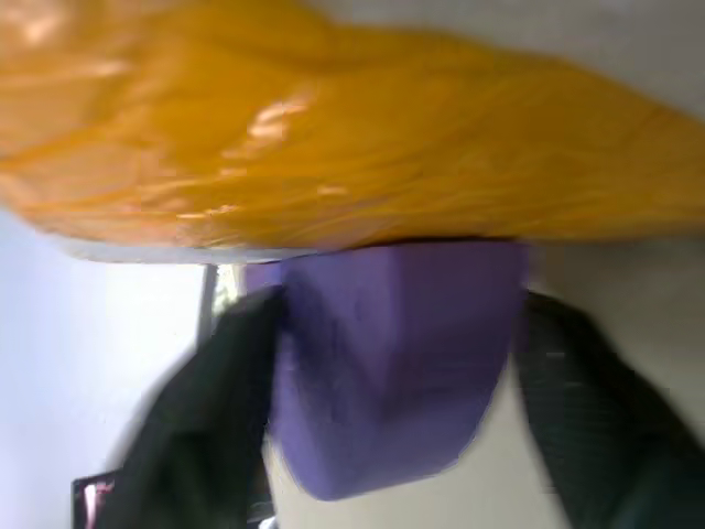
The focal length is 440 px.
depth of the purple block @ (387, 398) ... 7.1 cm
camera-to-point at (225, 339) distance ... 7.4 cm
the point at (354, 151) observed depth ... 5.2 cm
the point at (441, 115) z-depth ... 4.6 cm
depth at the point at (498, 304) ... 7.0 cm
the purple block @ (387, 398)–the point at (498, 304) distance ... 2.4 cm
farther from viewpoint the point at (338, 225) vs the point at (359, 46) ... the point at (338, 225)
